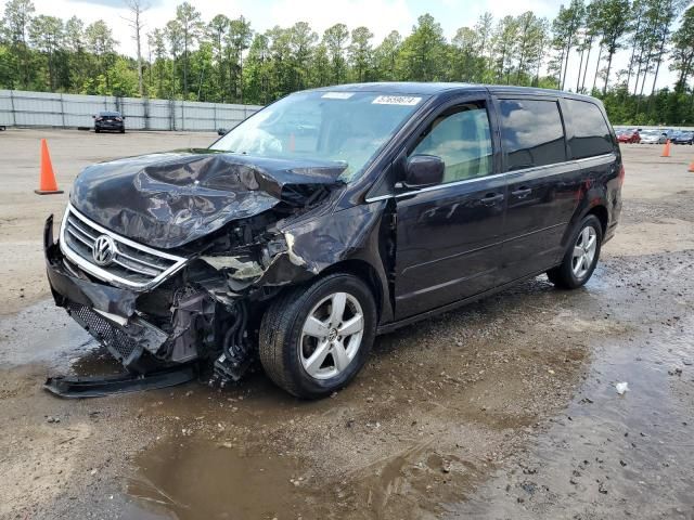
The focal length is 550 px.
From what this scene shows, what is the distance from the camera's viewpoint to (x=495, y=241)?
4.31 meters

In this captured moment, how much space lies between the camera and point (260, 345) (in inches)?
121

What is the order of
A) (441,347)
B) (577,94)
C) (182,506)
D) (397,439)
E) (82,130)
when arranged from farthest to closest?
(82,130)
(577,94)
(441,347)
(397,439)
(182,506)

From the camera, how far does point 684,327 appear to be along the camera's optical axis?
490cm

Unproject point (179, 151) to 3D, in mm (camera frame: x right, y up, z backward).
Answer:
(-1253, 815, -4129)

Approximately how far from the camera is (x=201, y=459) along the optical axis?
2.76 metres

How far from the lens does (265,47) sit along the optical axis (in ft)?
257

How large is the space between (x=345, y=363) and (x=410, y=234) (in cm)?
93

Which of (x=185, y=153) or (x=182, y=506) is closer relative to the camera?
(x=182, y=506)

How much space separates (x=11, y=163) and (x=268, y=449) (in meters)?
15.5

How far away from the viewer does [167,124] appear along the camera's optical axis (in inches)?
1879

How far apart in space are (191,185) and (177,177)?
0.17 meters

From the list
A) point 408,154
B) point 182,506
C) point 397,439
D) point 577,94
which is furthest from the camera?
point 577,94

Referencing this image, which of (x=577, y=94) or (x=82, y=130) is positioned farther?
(x=82, y=130)

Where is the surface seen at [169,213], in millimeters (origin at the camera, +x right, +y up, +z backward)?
(-946, 246, -2945)

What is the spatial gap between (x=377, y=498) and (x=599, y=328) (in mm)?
3116

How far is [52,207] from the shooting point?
8.65 metres

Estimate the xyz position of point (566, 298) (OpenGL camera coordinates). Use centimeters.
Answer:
(222, -39, -559)

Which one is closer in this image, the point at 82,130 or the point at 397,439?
the point at 397,439

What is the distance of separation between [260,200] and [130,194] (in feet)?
2.55

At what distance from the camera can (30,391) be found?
330cm

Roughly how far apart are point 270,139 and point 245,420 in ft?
7.03

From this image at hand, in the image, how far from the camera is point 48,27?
67375 millimetres
